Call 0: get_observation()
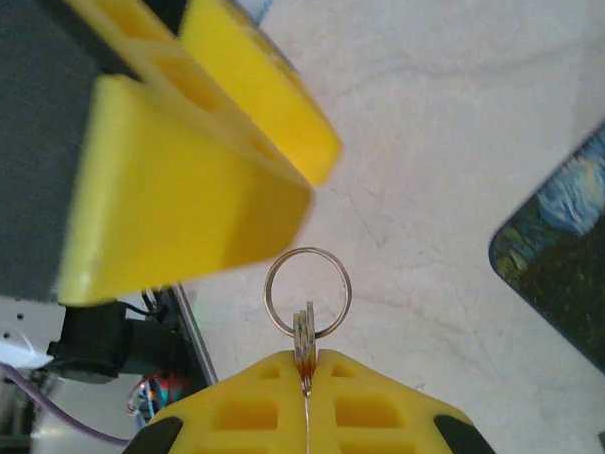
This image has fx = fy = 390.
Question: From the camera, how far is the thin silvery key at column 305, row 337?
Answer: Roughly 9.0cm.

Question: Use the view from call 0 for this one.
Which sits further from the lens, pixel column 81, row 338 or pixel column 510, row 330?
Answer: Pixel column 81, row 338.

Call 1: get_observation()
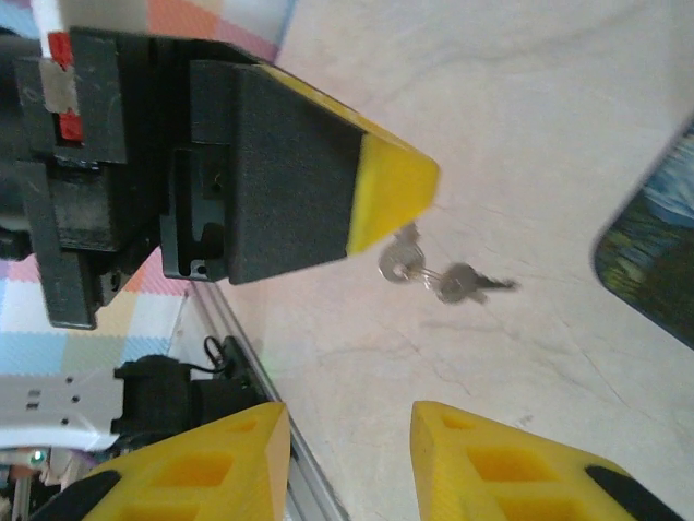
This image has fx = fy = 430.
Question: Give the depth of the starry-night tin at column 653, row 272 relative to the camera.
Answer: Roughly 13.7cm.

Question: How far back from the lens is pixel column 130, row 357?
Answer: Roughly 73.6cm.

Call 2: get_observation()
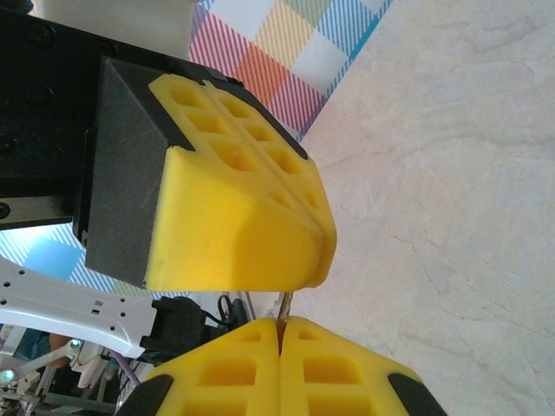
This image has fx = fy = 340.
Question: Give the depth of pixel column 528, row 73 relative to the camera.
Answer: Roughly 30.3cm.

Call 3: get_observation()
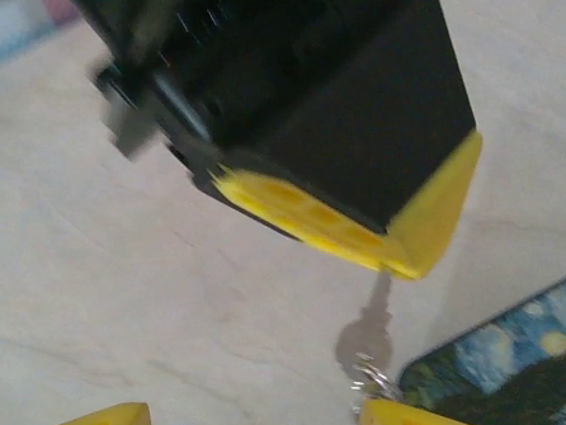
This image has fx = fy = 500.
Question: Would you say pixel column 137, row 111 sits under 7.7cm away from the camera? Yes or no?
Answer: No.

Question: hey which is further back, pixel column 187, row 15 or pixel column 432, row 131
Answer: Pixel column 432, row 131.

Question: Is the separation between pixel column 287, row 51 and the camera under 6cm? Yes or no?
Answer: No.

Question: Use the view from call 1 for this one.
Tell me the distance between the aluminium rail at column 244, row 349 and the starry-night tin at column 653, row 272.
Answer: Roughly 46.3cm.

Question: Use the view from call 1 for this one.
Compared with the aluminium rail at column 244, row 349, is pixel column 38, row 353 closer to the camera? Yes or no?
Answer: No.

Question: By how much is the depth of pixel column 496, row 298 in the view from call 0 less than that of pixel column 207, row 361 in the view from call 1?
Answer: 38.5cm.

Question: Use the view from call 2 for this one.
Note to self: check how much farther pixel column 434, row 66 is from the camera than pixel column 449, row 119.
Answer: Roughly 5.6cm.

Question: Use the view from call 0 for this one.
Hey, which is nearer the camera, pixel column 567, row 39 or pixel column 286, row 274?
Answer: Pixel column 567, row 39.

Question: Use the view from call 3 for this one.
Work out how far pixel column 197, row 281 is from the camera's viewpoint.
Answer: Roughly 33.6cm.

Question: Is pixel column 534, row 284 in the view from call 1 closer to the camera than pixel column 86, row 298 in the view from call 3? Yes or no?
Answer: Yes.

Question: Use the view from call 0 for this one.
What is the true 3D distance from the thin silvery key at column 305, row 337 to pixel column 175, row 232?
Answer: Roughly 4.6cm.

